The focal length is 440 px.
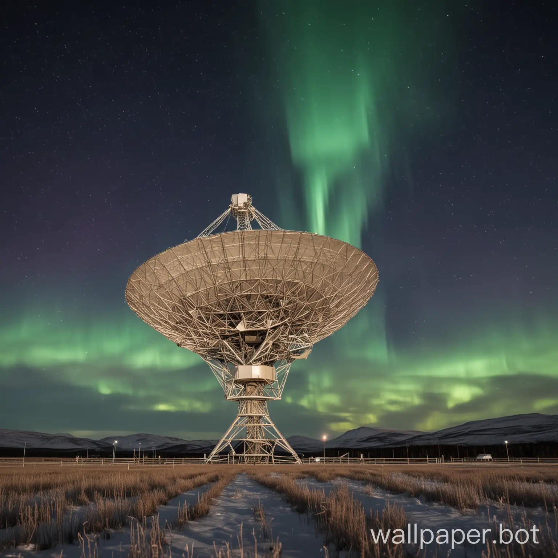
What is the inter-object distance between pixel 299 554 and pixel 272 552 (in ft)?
1.39

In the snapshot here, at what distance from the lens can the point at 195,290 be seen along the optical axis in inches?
1203

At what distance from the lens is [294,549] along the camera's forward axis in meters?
5.05

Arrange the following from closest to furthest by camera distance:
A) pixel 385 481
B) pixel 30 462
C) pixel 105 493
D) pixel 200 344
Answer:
pixel 105 493
pixel 385 481
pixel 200 344
pixel 30 462

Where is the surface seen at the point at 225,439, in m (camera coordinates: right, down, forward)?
(-4.45, 13.31, 36.50)

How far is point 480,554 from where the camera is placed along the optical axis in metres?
4.97

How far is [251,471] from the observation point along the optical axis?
904 inches

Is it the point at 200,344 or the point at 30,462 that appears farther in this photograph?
the point at 30,462

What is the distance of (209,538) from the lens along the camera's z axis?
557 centimetres

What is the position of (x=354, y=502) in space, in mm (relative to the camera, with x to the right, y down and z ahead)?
(1377, 4083, 8031)

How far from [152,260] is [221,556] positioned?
2686cm

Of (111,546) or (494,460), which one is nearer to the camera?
(111,546)

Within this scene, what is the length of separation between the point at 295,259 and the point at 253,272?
2995 millimetres

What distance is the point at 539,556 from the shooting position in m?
4.17

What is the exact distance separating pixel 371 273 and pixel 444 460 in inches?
1265

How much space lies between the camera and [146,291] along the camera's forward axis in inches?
1230

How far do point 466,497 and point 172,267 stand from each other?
24243 millimetres

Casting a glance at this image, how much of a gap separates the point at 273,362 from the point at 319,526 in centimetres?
3051

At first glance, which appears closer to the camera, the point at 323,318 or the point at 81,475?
the point at 81,475

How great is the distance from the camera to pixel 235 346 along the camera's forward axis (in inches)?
1401

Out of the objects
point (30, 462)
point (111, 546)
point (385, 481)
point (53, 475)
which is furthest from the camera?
point (30, 462)

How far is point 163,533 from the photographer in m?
5.14

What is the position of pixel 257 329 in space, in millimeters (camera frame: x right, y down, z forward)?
(-1612, 3716, 32250)
